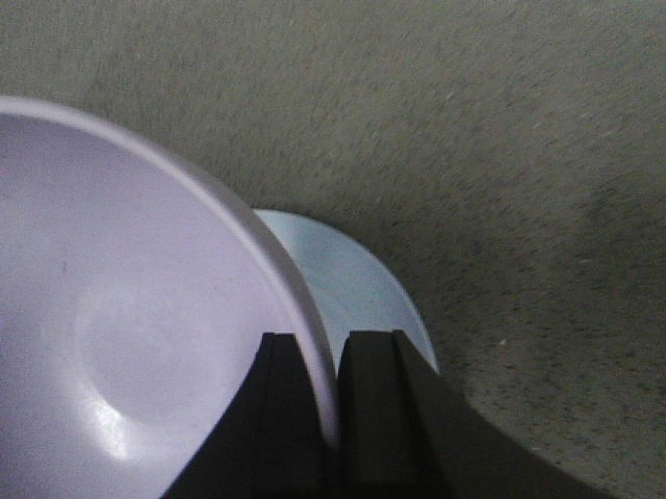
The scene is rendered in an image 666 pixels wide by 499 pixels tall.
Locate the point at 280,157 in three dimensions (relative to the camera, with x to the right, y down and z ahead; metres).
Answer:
(-0.038, -0.053, 0.356)

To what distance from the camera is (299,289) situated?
0.104 metres

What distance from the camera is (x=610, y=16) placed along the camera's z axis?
14.35 inches

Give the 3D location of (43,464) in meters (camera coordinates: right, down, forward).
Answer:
(-0.085, 0.067, 0.151)

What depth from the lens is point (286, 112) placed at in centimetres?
37.3

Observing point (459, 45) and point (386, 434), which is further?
point (459, 45)

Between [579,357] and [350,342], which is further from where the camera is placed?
[579,357]

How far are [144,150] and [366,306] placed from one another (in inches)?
7.60

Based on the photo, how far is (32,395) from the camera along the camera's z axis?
6.01 inches

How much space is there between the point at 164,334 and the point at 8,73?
0.405 m

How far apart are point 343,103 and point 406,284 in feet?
0.479

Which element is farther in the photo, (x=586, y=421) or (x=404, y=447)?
(x=586, y=421)

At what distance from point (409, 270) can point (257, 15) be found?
0.256m

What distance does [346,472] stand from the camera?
3.02 inches

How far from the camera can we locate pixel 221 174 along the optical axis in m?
0.356

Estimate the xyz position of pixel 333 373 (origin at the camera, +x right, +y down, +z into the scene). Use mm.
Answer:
(0, 27, 98)

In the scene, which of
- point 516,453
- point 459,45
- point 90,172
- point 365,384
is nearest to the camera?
point 516,453

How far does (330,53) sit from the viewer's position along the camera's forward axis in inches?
15.36

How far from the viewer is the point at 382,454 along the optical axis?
0.076m

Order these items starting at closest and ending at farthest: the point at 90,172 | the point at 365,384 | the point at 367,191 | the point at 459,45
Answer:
the point at 365,384 < the point at 90,172 < the point at 367,191 < the point at 459,45

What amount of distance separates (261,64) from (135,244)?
28.8cm

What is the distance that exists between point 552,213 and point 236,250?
0.775 ft

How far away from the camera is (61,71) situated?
16.99 inches
